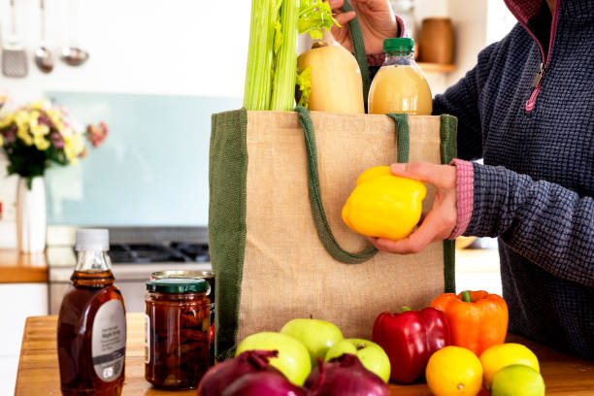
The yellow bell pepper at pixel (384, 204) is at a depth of 3.7 ft.
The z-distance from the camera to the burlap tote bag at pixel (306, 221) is 4.0 ft.
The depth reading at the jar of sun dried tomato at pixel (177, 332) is 3.6 ft.
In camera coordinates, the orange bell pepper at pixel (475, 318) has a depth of 3.9 ft.
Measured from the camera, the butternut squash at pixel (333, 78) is 4.1 ft away.
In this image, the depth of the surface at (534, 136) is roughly 4.4 ft.
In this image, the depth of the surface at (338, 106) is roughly 4.1 ft.
